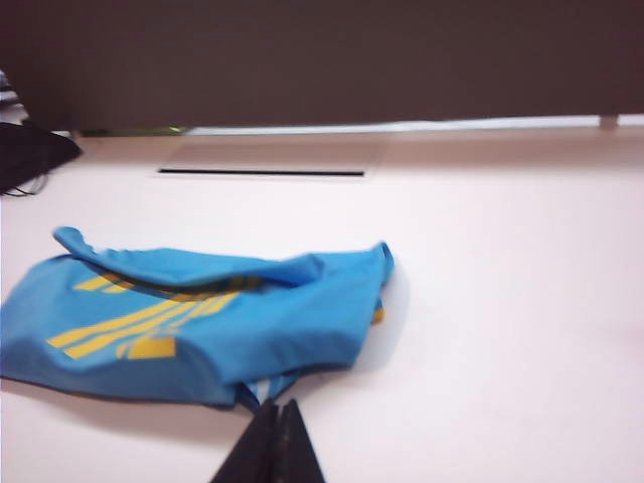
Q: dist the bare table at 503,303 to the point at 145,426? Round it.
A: I'd say 34 cm.
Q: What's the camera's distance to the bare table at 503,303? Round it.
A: Depth: 43 cm.
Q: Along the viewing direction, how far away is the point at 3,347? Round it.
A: Maybe 44 cm.
